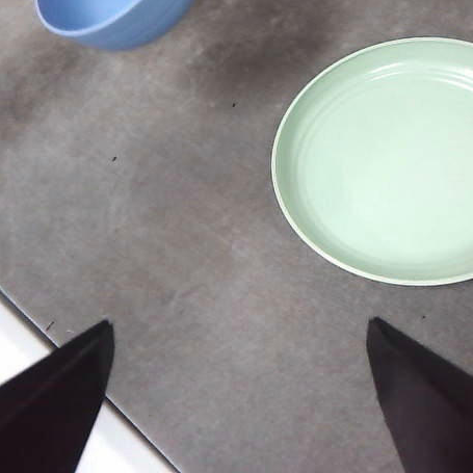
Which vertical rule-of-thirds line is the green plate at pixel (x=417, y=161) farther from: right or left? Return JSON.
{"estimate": "left"}

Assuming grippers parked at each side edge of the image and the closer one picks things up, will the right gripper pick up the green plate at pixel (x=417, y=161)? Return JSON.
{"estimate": "yes"}

